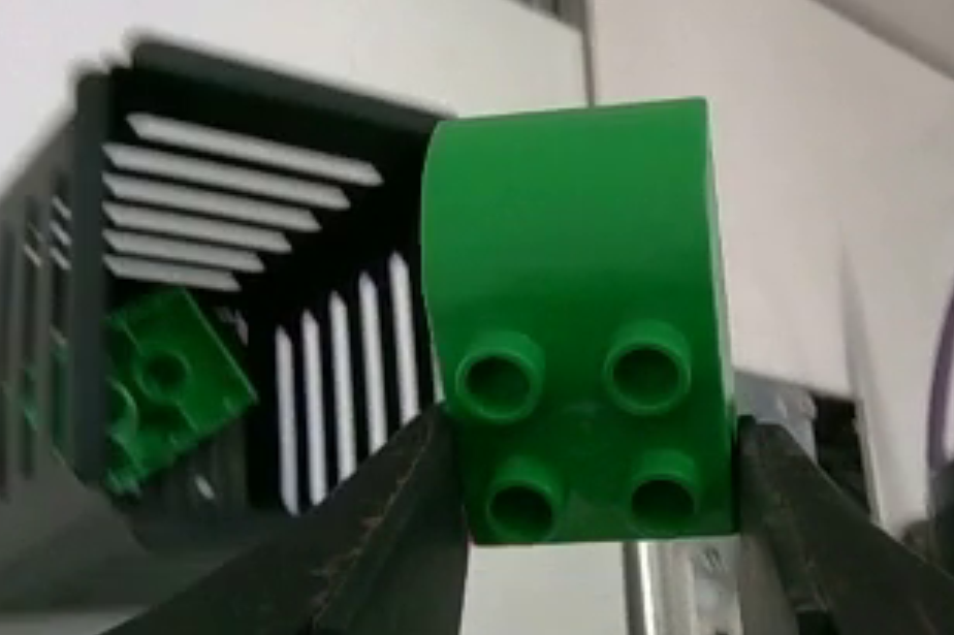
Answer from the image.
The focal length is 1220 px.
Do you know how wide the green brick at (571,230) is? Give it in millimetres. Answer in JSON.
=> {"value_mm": 32}
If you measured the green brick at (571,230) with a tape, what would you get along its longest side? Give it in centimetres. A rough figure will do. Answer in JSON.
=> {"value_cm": 5}
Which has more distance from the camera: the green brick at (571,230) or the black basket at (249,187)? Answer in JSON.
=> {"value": "black basket"}
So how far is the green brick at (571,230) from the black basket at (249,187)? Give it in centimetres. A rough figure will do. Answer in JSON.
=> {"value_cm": 14}
